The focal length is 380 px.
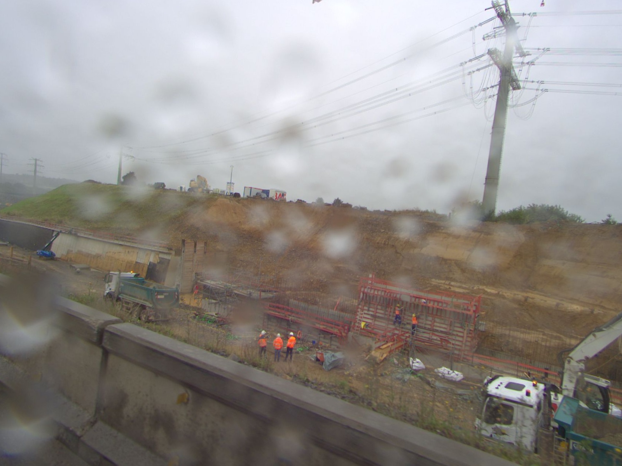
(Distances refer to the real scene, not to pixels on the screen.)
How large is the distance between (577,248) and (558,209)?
24.6 m

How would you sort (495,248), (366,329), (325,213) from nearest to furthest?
1. (366,329)
2. (495,248)
3. (325,213)

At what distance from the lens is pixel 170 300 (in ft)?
108

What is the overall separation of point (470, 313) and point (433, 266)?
2473 cm

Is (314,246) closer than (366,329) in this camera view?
No

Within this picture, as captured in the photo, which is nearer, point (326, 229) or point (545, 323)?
point (545, 323)

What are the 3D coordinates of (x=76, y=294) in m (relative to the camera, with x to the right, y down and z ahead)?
(-26.07, 6.57, 41.49)

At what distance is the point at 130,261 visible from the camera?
59363 mm

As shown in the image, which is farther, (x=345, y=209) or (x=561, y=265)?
(x=345, y=209)

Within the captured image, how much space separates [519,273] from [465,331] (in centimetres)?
2469

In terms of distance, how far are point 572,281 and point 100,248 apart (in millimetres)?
71079

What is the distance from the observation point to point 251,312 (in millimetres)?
41811

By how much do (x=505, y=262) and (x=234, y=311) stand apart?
3567 centimetres

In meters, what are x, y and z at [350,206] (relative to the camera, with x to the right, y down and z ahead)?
(7.27, -4.69, 71.13)

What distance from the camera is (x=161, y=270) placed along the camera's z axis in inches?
2131

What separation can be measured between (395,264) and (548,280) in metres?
19.1

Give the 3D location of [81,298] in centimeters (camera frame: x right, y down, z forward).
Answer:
(-2401, 661, 3914)

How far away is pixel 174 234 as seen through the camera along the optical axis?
61738 mm

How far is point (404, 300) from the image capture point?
33.4m

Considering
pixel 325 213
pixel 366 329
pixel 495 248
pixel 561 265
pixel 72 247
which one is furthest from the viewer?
pixel 72 247

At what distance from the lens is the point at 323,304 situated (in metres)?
44.8

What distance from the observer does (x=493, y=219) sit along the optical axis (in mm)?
67604

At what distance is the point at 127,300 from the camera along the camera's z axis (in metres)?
34.2
